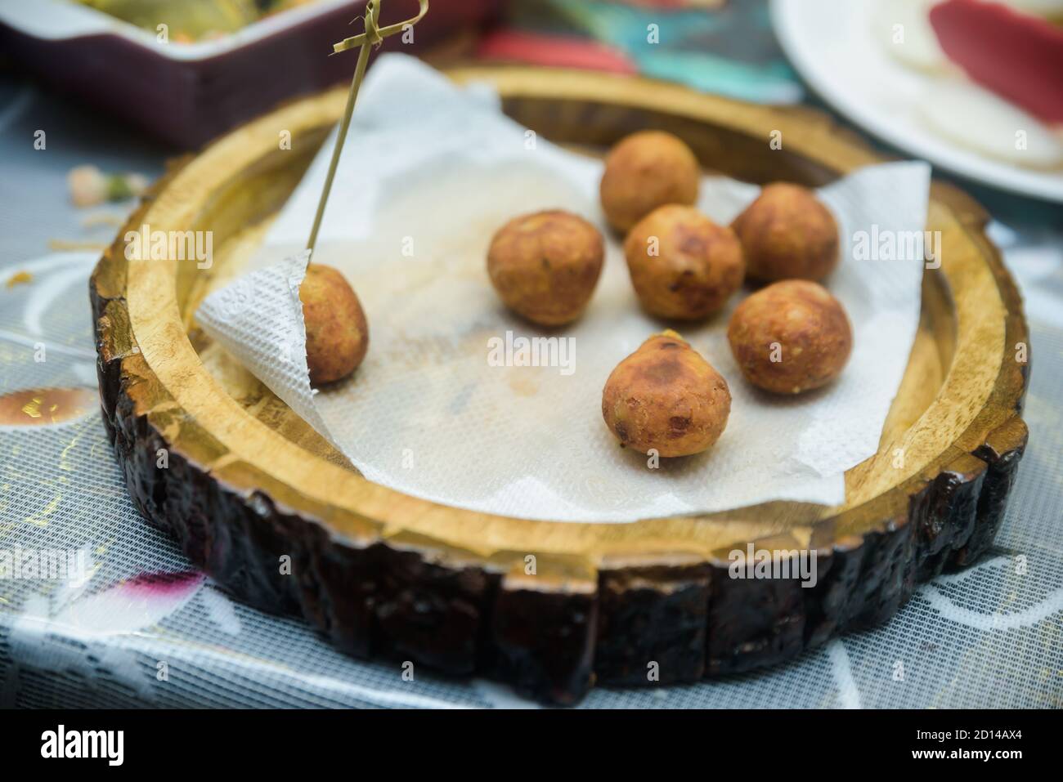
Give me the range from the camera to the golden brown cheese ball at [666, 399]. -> about 47.1 cm
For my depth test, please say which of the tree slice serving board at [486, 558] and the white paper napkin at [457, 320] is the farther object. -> the white paper napkin
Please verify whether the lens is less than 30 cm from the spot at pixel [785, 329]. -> nope
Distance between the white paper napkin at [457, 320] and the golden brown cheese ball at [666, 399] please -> about 9.8 cm
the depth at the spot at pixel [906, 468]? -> about 45.6 cm
